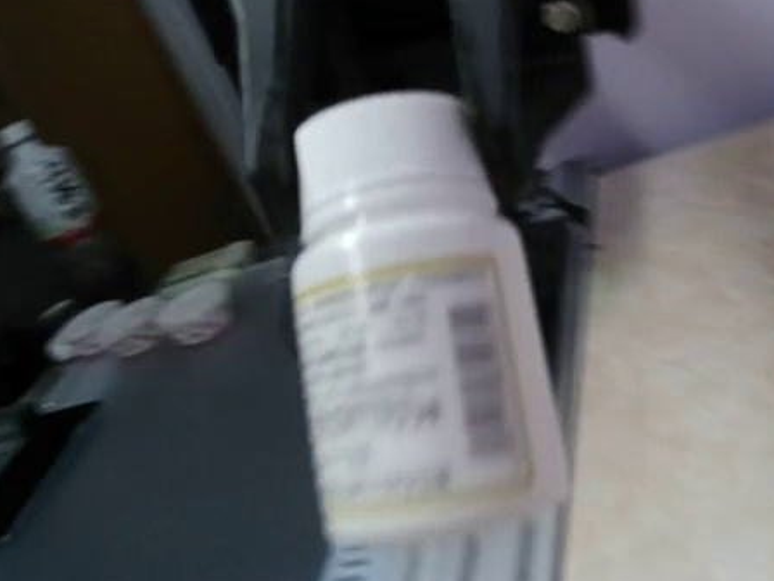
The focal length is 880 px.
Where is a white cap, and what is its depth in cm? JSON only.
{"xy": [405, 135], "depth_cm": 11.6}
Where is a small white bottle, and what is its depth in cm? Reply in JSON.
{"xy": [432, 408], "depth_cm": 10.2}
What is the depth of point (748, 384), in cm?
44.6
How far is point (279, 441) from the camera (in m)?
0.564
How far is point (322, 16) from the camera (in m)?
0.177
